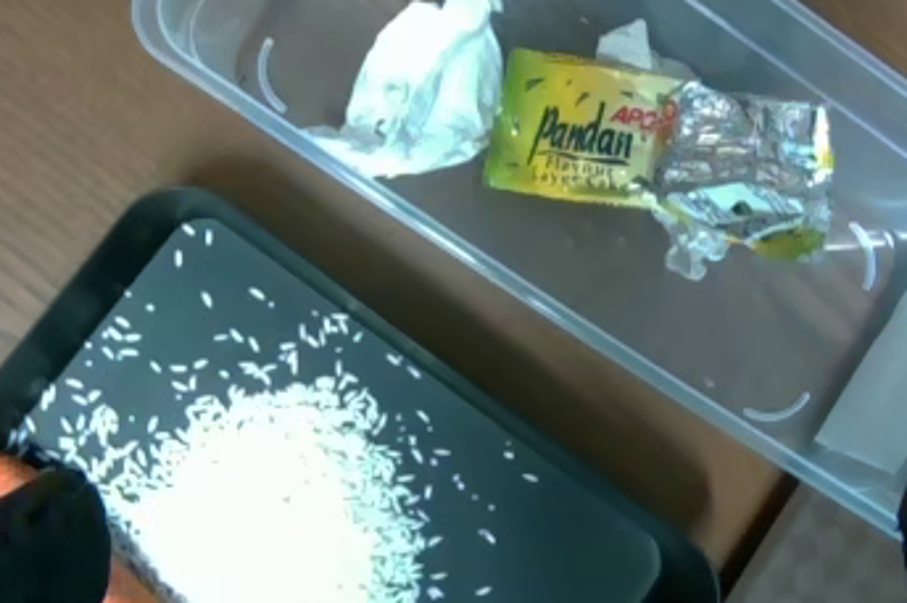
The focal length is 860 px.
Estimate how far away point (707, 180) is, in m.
0.29
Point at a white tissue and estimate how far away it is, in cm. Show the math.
Pixel: (425, 88)
Edges: (373, 46), (489, 129)
Size in the image = sqrt((489 - 373)^2 + (129 - 46)^2) = 143 px
Physical size ≈ 5.5 cm
Depth = focal length * physical size / size in the image = 860 * 5.5 / 143 = 33.1 cm
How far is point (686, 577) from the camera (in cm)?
35.7
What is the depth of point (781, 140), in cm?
31.0
